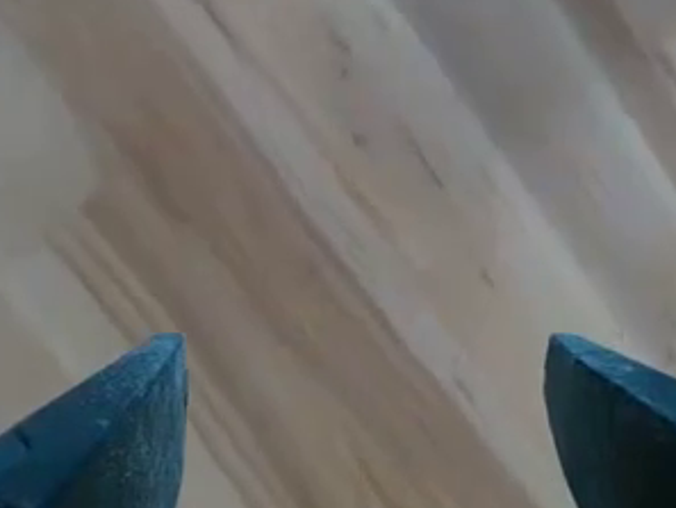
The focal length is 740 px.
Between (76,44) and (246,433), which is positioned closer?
(76,44)

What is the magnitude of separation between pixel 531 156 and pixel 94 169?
0.429ft

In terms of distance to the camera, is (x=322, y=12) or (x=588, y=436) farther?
(x=322, y=12)

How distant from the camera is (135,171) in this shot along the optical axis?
197 mm

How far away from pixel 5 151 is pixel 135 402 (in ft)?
0.427

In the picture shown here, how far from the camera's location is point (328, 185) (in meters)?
0.214

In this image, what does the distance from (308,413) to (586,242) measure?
0.104 meters

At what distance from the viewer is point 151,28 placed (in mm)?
196

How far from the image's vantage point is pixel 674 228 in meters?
0.250

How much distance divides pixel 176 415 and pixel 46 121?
0.121m

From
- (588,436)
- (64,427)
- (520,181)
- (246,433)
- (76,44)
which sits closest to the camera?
(64,427)

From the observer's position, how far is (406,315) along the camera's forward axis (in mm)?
223

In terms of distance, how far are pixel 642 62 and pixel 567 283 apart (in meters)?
0.076

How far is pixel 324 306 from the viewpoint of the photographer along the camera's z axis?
0.215 m

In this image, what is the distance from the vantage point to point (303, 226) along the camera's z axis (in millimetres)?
212

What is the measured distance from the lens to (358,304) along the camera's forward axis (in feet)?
0.716

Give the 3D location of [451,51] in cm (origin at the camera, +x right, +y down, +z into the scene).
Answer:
(3.4, -6.1, 22.2)

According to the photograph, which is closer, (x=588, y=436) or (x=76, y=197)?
(x=588, y=436)

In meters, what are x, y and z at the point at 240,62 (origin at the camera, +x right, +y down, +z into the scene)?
(-0.027, -0.053, 0.204)

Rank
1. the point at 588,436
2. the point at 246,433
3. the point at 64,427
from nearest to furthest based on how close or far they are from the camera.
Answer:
the point at 64,427 → the point at 588,436 → the point at 246,433

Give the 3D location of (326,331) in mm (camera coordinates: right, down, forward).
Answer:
(-3, 22, 216)

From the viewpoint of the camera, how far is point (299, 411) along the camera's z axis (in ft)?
0.705

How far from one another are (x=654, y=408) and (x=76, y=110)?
0.160m
